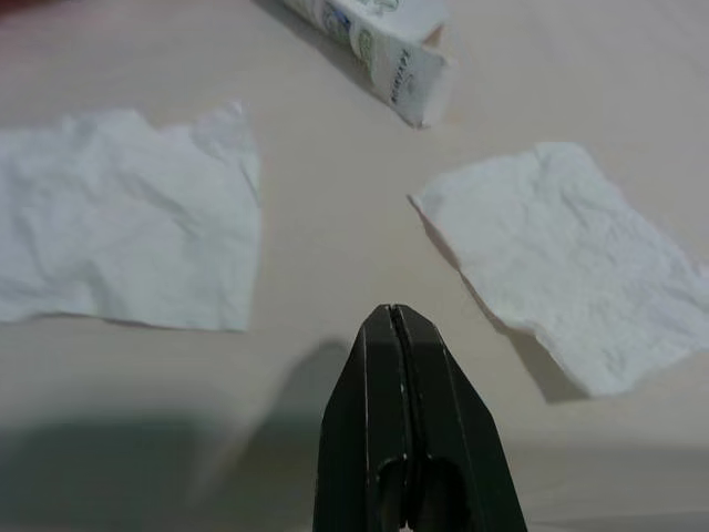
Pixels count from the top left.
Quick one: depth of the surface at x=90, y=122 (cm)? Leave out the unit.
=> 17.6
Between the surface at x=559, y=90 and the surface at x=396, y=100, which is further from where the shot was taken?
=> surface at x=559, y=90
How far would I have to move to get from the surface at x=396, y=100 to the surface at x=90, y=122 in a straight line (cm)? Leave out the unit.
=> 12.9
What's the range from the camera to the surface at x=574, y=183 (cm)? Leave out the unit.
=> 19.4
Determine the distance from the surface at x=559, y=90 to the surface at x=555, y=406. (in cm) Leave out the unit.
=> 17.7
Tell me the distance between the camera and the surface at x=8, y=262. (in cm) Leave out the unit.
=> 14.0
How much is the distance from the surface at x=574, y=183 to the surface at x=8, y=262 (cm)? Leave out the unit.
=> 21.6
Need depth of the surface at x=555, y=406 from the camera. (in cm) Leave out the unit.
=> 14.1
